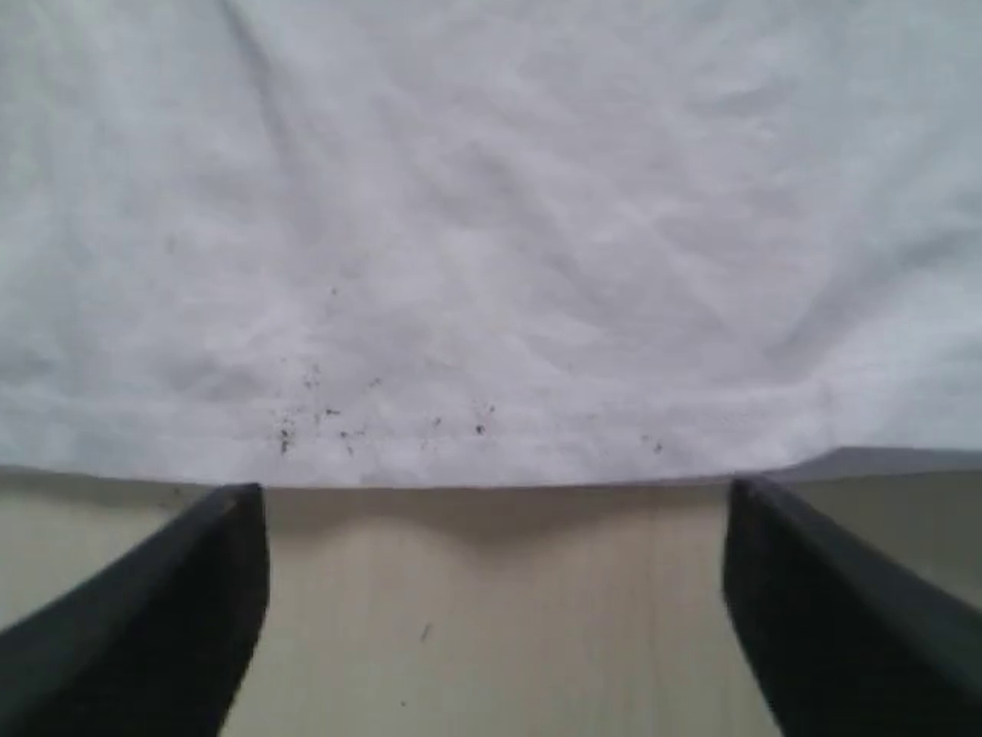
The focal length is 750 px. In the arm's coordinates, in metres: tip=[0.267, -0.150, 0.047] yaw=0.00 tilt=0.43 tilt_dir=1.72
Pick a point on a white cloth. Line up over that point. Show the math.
White cloth: at (326, 241)
Going straight down, the gripper lands at: (511, 484)
Offset right in the picture ≈ -0.048 m
Offset up in the picture ≈ 0.060 m
Picture right, in the arm's axes = (cos(yaw), sin(yaw)) = (cos(0.00), sin(0.00)) = (1.000, 0.000)
Picture up, in the arm's axes = (-sin(yaw), cos(yaw)) = (0.000, 1.000)
Move = offset right × picture right + offset up × picture up = -0.048 × (1.000, 0.000) + 0.060 × (0.000, 1.000) = (-0.048, 0.060) m
Goal = tip + move = (0.267, -0.150) + (-0.048, 0.060) = (0.219, -0.090) m
Distance to move = √((-0.048)² + 0.060²) = 0.077 m
Lined up already (within 0.02 m)? 0.077 ≥ 0.02, so no
